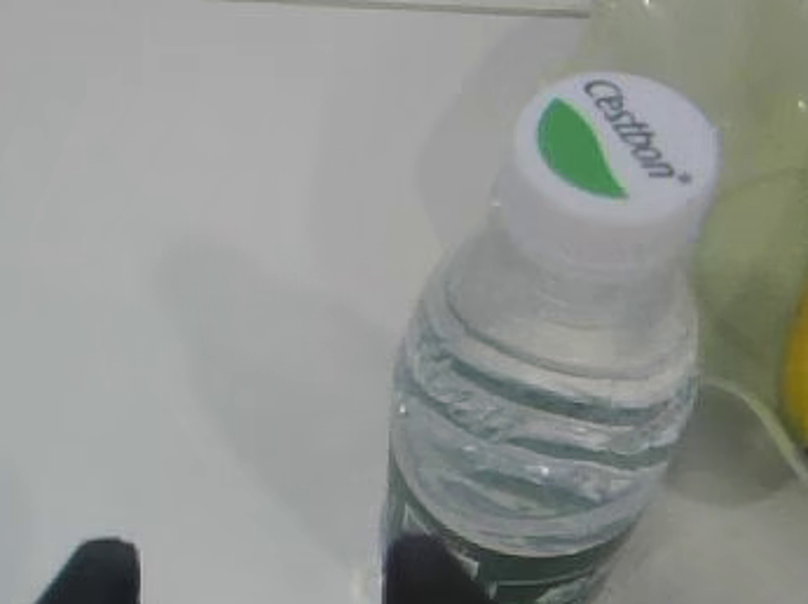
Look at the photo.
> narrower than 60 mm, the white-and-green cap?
Yes.
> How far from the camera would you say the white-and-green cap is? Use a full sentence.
The photo places the white-and-green cap at a depth of 172 mm.
